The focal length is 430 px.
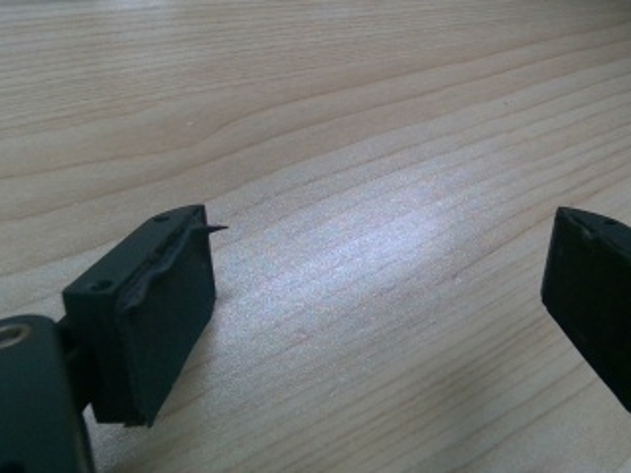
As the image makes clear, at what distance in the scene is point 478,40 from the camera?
7.20 inches

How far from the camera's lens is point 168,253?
80 millimetres

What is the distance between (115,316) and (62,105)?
0.09m

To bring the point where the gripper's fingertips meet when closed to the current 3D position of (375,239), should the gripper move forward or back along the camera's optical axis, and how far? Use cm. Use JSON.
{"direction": "forward", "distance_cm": 2.2}

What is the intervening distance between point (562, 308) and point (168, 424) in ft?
0.30

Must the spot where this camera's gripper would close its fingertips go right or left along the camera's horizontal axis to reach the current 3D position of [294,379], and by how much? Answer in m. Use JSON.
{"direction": "left", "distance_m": 0.019}

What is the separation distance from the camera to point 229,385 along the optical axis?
0.10 m

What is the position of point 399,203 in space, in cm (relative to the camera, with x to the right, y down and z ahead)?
(2.7, -1.0, 13.6)

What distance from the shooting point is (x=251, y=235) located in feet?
0.40

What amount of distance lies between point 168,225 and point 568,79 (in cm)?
18.7

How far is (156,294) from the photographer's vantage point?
7.3 cm

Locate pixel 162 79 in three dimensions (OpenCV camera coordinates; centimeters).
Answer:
(-4.8, -5.0, 14.1)

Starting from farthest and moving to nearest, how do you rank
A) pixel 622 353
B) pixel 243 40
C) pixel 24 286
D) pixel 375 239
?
1. pixel 243 40
2. pixel 375 239
3. pixel 24 286
4. pixel 622 353

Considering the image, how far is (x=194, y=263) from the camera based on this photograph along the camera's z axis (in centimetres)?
8.8

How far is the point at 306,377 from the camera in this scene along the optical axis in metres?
0.11

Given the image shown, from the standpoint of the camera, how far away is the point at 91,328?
0.218 ft

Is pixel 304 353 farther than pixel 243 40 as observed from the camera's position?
No

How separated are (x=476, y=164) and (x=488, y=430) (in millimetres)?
88

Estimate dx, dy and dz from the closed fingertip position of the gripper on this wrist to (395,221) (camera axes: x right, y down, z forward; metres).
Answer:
(0.011, 0.000, 0.026)

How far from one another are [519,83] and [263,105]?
11.1 centimetres

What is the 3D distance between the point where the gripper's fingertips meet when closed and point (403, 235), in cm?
2.8

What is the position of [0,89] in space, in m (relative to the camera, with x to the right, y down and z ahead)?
(-0.089, -0.042, 0.129)

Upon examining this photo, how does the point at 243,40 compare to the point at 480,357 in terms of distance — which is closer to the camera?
the point at 480,357

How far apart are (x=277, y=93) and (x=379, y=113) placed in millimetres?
37

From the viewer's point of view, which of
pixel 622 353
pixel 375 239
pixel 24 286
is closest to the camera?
pixel 622 353

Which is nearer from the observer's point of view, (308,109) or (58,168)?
(58,168)

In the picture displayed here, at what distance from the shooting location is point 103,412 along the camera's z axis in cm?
7.2
